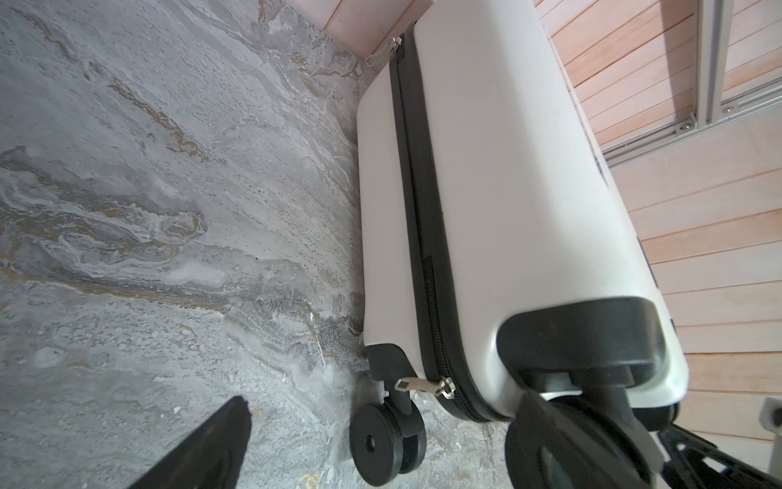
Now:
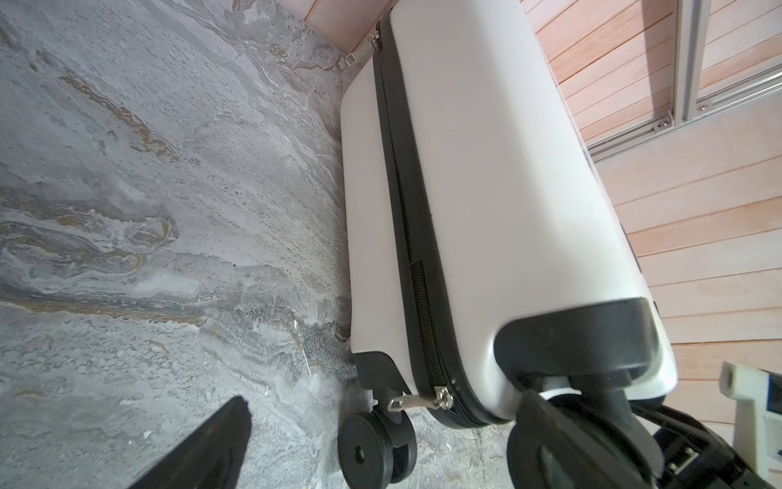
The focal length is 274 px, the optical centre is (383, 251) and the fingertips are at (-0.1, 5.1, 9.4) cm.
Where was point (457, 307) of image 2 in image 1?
[462, 302]
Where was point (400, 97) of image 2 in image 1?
[418, 101]
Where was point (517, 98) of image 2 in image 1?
[527, 100]
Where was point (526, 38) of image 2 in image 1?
[541, 49]
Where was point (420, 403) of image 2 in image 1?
[425, 386]
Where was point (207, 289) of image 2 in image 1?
[231, 279]
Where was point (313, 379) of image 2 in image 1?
[327, 370]
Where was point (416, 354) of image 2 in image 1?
[426, 346]
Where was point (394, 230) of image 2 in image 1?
[407, 228]
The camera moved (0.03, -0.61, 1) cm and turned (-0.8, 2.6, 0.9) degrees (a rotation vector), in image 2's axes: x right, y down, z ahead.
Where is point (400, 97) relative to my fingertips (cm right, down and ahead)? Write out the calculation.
Same point in image 1: (418, 101)
Lens distortion: small
Corrected for the turn = (418, 101) rotated by (0.8, -2.6, -0.9) degrees = (403, 96)
Disparity in x = 403 − 400 = 3 px, too small to triangulate
Depth by eye ≈ 24.2 cm
Right of the camera ≈ 1.5 cm
Down from the camera ≈ -12.8 cm
Offset = (right, down, depth) − fingertips = (1.5, -12.8, 24.2) − (-0.1, 5.1, 9.4) = (1.6, -17.9, 14.8) cm
Is that point where the fingertips would close? no
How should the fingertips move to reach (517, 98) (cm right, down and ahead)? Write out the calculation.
Same point in image 1: (527, 100)
Lens distortion: small
Corrected for the turn = (527, 100) rotated by (0.8, -2.6, -0.9) degrees = (510, 96)
Disparity in x = 510 − 517 = -7 px, too small to triangulate
Depth by eye ≈ 17.6 cm
Right of the camera ≈ 8.7 cm
Down from the camera ≈ -9.3 cm
Offset = (right, down, depth) − fingertips = (8.7, -9.3, 17.6) − (-0.1, 5.1, 9.4) = (8.8, -14.4, 8.2) cm
Is that point where the fingertips would close? no
